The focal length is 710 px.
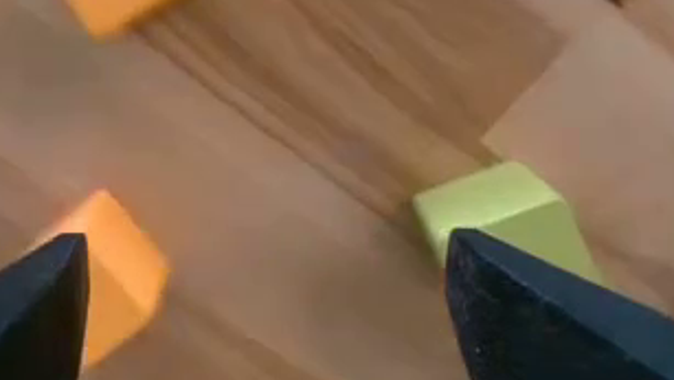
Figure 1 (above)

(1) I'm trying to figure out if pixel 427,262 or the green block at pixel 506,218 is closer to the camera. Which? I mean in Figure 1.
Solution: The green block at pixel 506,218
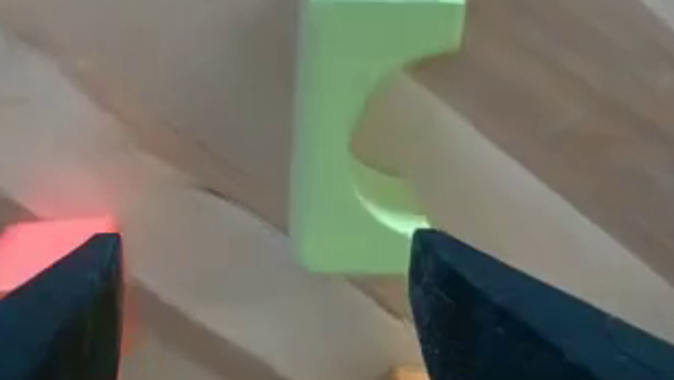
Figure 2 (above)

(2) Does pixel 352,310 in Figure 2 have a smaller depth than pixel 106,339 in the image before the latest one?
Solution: No
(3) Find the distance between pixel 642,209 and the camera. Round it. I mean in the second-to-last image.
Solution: 20 cm
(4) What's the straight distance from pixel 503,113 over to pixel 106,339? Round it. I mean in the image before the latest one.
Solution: 11 cm
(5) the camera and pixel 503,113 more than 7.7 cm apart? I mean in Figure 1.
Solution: Yes
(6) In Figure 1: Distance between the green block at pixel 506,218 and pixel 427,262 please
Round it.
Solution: 4 cm
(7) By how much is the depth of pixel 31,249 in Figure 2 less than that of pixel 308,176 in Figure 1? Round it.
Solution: 3 cm
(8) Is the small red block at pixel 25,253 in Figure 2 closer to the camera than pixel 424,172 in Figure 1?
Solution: Yes
